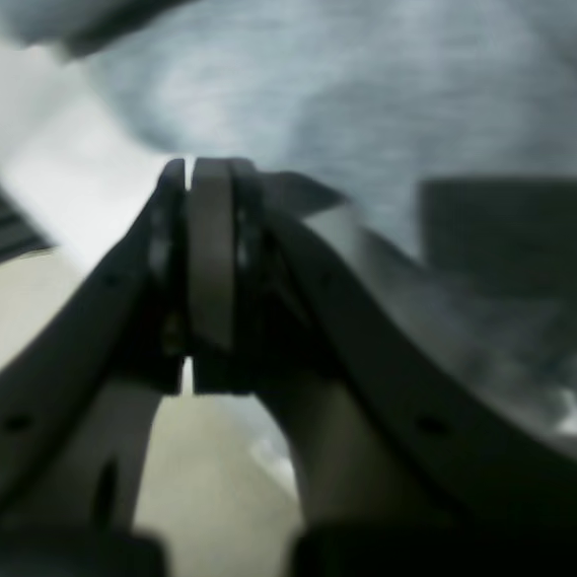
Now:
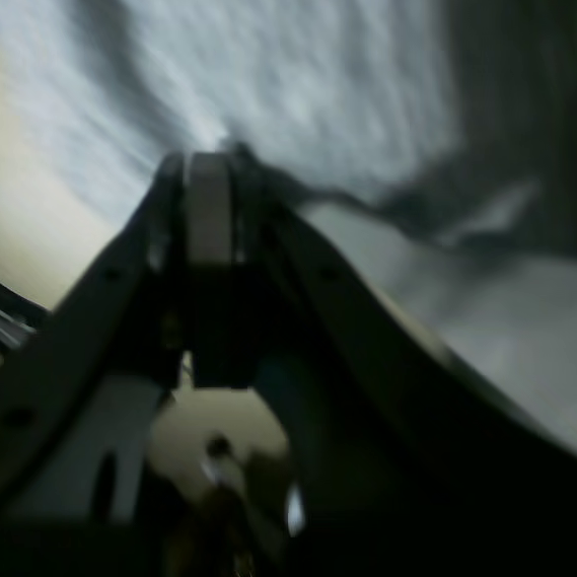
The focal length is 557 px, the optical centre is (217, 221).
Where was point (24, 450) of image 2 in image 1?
on the gripper
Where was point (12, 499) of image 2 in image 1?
on the gripper
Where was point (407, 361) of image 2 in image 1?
on the gripper
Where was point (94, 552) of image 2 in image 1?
on the gripper
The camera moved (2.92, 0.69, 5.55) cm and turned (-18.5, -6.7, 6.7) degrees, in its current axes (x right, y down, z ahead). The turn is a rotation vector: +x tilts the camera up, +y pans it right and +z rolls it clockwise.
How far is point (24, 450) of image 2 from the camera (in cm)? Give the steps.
Match in image 1: it moves with the camera, so can't triangulate
Depth ~ 5.5 cm
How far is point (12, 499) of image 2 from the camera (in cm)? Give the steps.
Match in image 1: it moves with the camera, so can't triangulate
Depth ~ 5.0 cm
